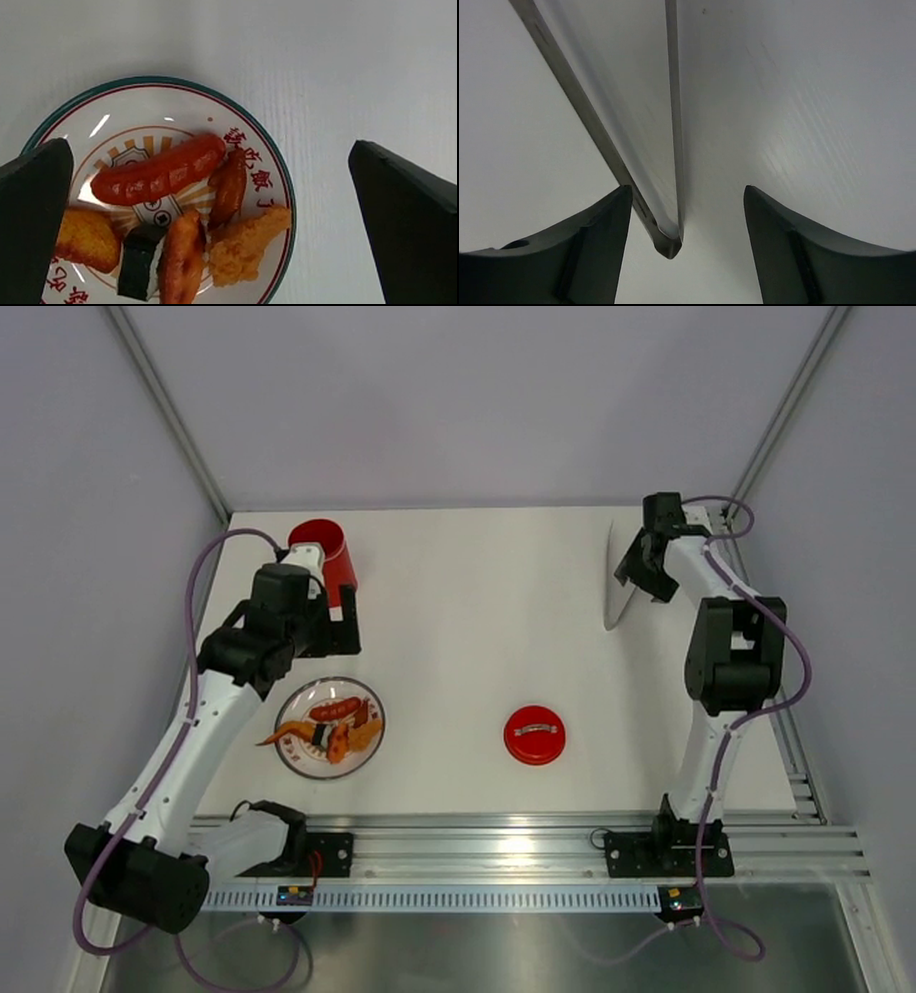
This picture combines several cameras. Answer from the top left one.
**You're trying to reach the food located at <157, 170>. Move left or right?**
Left

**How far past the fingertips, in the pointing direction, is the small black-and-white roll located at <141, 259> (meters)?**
0.033 meters

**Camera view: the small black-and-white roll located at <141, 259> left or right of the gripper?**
Left

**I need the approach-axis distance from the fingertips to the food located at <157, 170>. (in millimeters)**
85 millimeters

